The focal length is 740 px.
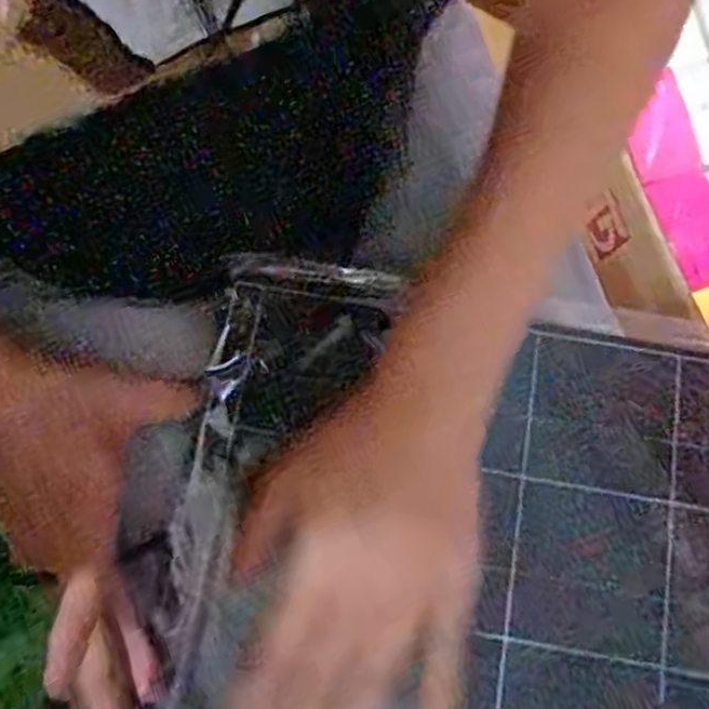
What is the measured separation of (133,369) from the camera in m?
0.352

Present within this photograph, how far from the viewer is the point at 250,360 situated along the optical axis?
0.350m

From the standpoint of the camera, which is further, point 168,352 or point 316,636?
point 168,352

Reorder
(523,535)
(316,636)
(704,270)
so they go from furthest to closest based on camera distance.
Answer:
(704,270)
(523,535)
(316,636)

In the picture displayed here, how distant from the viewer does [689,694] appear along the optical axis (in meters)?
0.322

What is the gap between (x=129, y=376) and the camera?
0.351m

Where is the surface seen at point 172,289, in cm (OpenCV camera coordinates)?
(-8.7, -3.3, 35.6)

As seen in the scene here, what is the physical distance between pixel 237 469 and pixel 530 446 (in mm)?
130

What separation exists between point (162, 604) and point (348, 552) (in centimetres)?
8.7

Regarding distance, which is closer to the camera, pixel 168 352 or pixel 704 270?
pixel 168 352

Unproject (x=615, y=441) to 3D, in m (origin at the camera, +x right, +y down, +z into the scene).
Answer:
(0.118, 0.037, 0.339)

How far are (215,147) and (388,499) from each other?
179 mm

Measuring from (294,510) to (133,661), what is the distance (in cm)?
8.9

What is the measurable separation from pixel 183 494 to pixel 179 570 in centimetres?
3.1

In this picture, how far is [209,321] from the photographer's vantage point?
0.355 metres

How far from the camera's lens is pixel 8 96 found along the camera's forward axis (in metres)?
0.224

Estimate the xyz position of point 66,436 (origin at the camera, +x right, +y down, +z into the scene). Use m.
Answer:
(-0.128, 0.034, 0.342)

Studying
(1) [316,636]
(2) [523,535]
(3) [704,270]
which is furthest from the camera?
(3) [704,270]

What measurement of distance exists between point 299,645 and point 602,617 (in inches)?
5.04

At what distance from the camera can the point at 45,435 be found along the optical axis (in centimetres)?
34.0

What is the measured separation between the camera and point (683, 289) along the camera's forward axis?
0.579 m

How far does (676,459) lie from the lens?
336 millimetres

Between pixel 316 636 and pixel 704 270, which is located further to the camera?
pixel 704 270
